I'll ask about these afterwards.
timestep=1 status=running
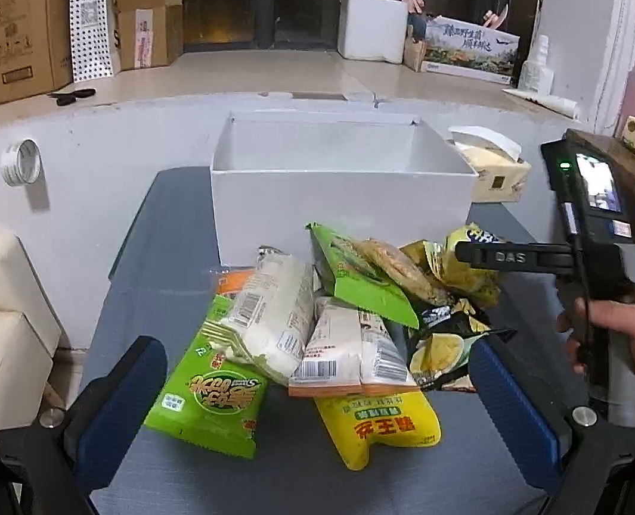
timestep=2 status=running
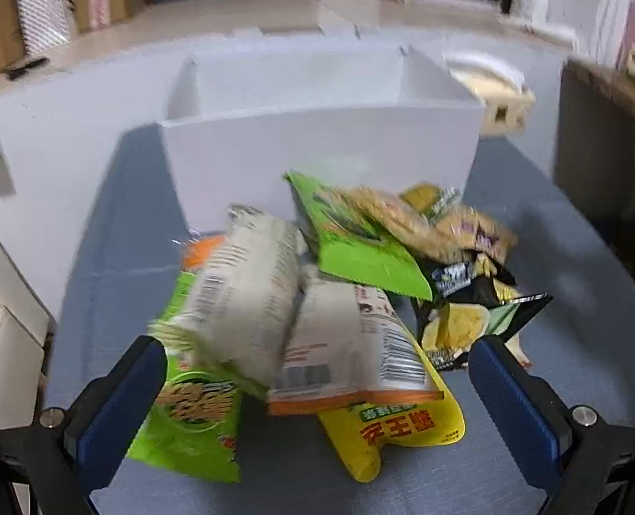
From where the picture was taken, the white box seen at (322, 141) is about 29.2 cm away.
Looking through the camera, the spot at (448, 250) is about 26.5 cm away.
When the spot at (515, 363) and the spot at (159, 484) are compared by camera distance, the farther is the spot at (159, 484).
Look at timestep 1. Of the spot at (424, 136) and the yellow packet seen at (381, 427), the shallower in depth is the yellow packet seen at (381, 427).
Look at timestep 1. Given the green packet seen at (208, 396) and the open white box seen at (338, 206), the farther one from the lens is the open white box.
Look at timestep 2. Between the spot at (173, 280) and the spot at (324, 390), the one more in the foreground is the spot at (324, 390).
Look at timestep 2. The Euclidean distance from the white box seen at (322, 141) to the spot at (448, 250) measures 13.4 cm.
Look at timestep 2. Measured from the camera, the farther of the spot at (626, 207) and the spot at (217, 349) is the spot at (626, 207).
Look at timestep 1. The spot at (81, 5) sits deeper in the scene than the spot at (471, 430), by 28.2 cm.
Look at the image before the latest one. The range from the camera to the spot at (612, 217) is 20.5 cm.
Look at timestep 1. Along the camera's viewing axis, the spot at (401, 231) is 40.8 cm out.
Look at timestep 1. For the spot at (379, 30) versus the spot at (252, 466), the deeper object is the spot at (379, 30).
